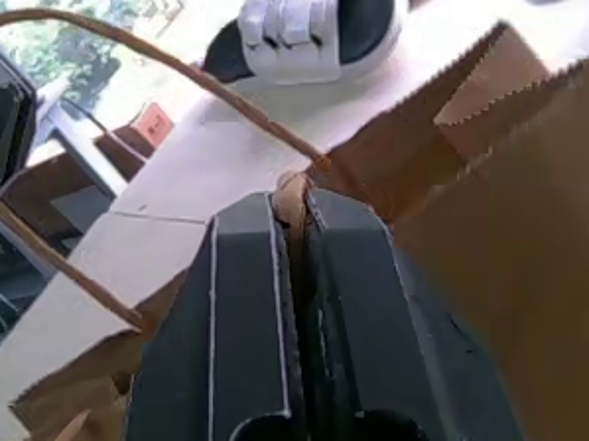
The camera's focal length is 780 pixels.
> From where this photo was taken, how far away is the spot at (588, 140)? No need to be exact. Use a full sentence.
Judging by eye, the spot at (588, 140) is 5 inches from the camera.
> How far off is the spot at (385, 392) from the spot at (184, 132)? No need to be exact. Use a full sentence.
From the spot at (184, 132) to the spot at (385, 392) it is 28 inches.
> Which of these is closer to the viewer: the spot at (385, 392) or the spot at (377, 16)? Use a full sentence.
Of the spot at (377, 16) and the spot at (385, 392), the one nearer the lens is the spot at (385, 392).
> how far is it the spot at (509, 186) to the spot at (369, 351)
No need to be exact. Use a full sentence.
The vector from the spot at (509, 186) to the spot at (369, 351) has a length of 2 inches.
